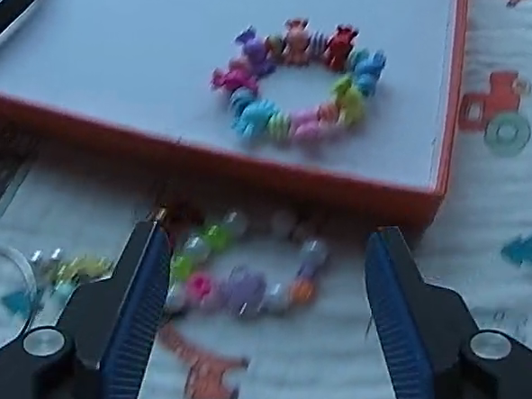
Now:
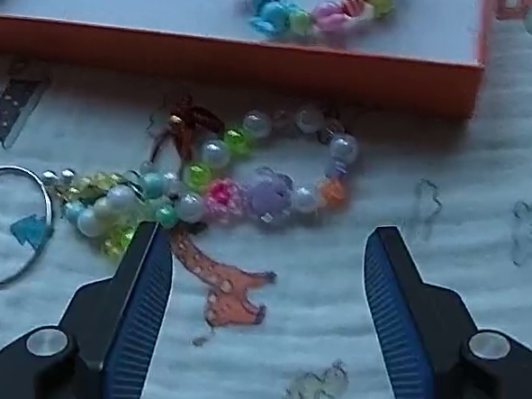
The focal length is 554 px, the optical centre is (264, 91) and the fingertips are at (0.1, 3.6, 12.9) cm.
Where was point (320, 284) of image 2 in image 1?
[289, 369]
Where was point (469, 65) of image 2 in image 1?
[428, 186]
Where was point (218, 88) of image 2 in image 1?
[199, 183]
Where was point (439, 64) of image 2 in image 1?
[402, 183]
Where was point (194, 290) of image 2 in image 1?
[176, 369]
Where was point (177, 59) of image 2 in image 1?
[160, 154]
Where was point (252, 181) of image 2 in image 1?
[229, 278]
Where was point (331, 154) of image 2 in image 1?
[302, 258]
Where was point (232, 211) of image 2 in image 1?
[211, 301]
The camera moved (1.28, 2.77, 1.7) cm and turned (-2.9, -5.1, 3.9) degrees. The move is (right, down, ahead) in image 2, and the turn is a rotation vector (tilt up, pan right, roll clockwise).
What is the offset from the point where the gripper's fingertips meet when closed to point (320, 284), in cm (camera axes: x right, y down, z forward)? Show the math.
Same point in image 1: (289, 369)
Lens distortion: too large to triangulate
Depth by eye ≈ 15.6 cm
Right of the camera ≈ 1.7 cm
Down from the camera ≈ 5.7 cm
Offset = (right, down, depth) - fingertips = (1.7, 5.7, 15.6) - (0.1, 3.6, 12.9) = (1.6, 2.1, 2.7) cm
Between the fingers? no
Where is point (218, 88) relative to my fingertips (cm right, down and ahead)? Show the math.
Same point in image 1: (199, 183)
Lens distortion: small
Corrected for the turn = (199, 183) rotated by (2.9, 5.1, -3.9) degrees = (254, 156)
Parallax in y = 156 - 88 = 68 px
Pixels from centre = 156 - 91 = 65 px
Depth = (focal length · move down - pixels from centre · move ahead) / parallax = (554 · 2.77 - 65 · 1.7) / 68 = (1534.58 - 110.5) / 68 = 1424.08 / 68 = 20.9 cm
Right of the camera = (x - centre x) · depth / focal length = (218 - 264) · 20.9 / 554 = -1.7 cm
Down from the camera = (y - centre y) · depth / focal length = (88 - 91) · 20.9 / 554 = -0.1 cm
Offset = (right, down, depth) - fingertips = (-1.7, -0.1, 20.9) - (0.1, 3.6, 12.9) = (-1.8, -3.7, 8.0) cm
Between the fingers? no
